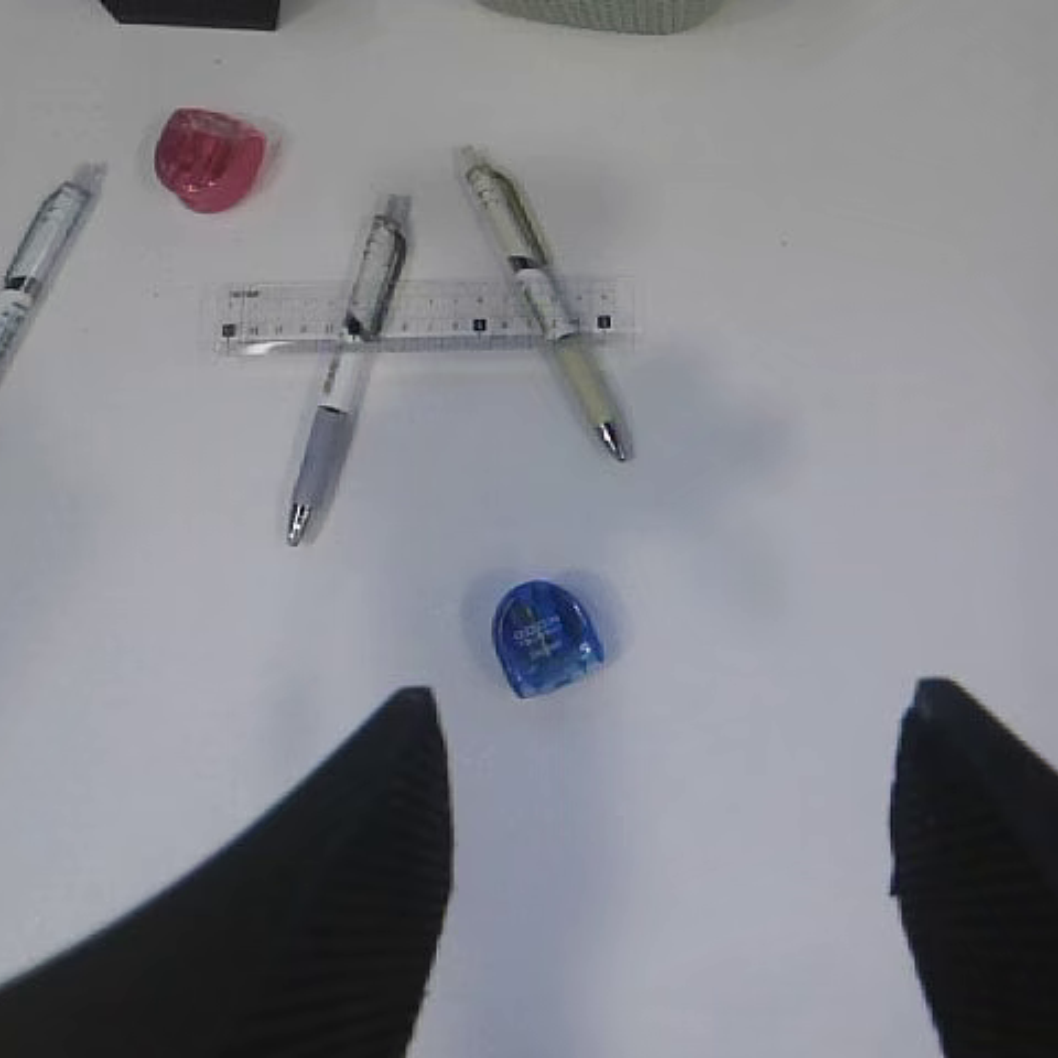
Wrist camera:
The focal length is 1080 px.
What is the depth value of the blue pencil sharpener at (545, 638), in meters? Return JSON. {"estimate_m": 0.399}
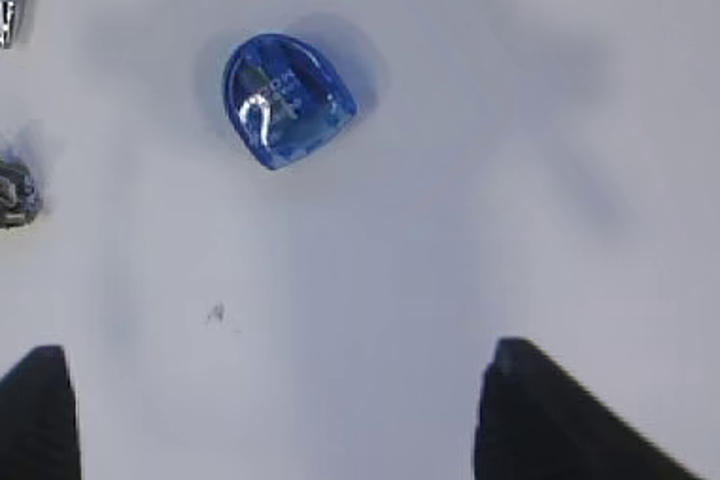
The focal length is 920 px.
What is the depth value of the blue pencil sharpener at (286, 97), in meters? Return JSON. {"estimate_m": 0.292}
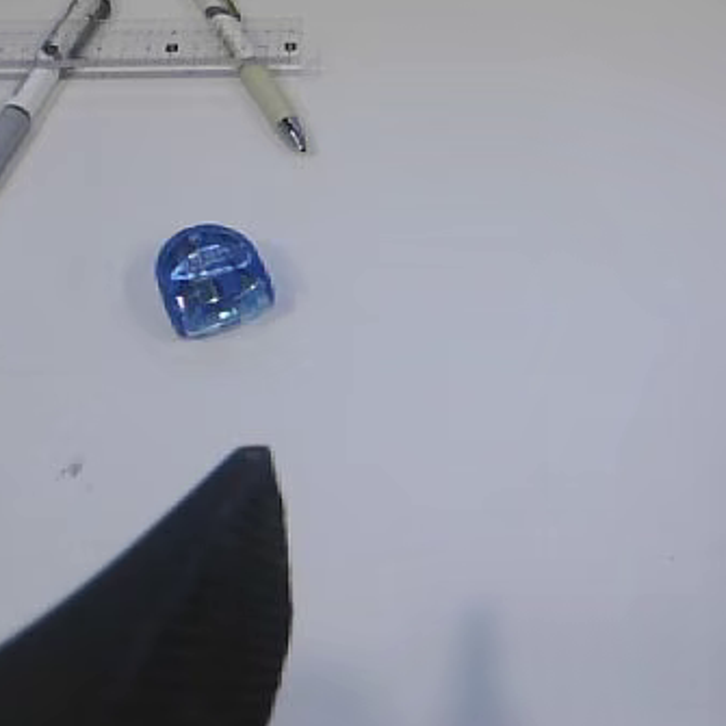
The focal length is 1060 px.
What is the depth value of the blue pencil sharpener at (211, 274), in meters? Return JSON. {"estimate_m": 0.378}
